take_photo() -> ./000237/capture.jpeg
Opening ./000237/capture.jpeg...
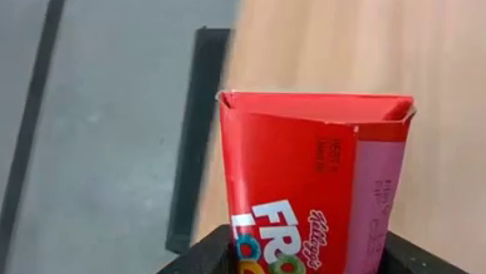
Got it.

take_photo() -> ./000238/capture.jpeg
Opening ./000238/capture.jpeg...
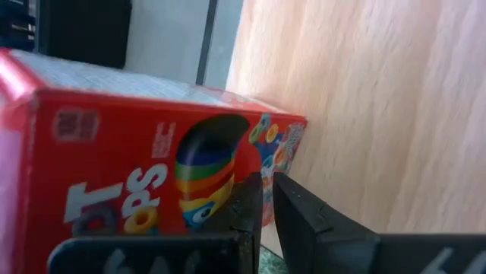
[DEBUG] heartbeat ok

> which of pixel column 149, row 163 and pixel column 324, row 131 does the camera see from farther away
pixel column 324, row 131
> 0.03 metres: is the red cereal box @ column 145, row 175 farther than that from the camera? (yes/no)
Yes
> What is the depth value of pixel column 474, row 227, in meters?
0.097
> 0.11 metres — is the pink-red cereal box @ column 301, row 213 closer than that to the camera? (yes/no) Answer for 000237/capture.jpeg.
Yes
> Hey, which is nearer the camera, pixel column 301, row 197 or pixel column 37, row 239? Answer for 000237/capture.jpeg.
pixel column 301, row 197
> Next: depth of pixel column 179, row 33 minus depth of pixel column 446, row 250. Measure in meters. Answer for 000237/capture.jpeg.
1.219
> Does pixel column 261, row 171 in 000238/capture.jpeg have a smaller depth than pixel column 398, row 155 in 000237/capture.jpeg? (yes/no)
No
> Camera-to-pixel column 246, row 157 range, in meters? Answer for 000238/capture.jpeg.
0.100
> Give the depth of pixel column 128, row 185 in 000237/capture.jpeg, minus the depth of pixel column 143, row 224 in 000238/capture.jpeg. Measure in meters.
1.283
